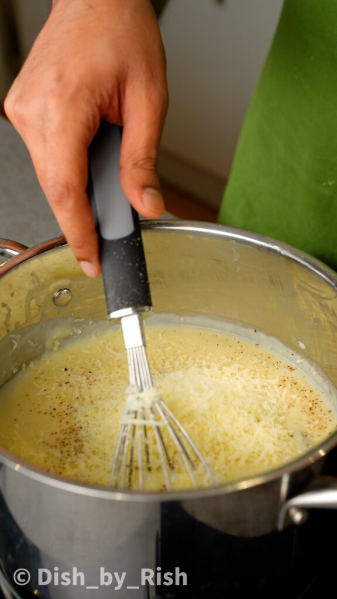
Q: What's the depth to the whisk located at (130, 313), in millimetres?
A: 540
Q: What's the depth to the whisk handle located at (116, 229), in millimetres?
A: 555
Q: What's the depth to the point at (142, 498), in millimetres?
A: 465
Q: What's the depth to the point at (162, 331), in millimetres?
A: 782
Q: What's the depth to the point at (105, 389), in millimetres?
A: 707
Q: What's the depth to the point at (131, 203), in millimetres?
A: 557
